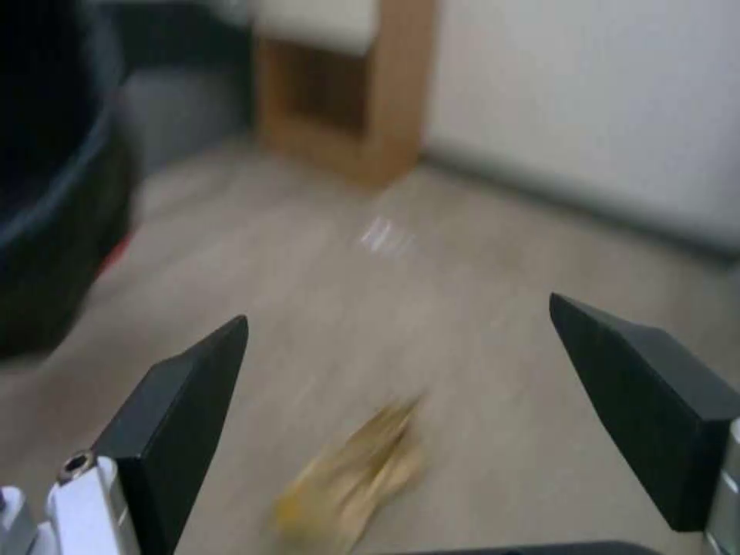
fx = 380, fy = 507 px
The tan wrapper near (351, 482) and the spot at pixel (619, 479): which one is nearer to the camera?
tan wrapper near (351, 482)
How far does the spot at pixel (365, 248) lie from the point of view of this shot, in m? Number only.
0.784
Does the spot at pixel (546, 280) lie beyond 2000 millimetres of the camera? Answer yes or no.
No.
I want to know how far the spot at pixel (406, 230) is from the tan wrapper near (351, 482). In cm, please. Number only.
54.3
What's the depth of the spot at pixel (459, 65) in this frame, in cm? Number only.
110.2
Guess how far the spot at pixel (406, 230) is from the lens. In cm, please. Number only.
86.3
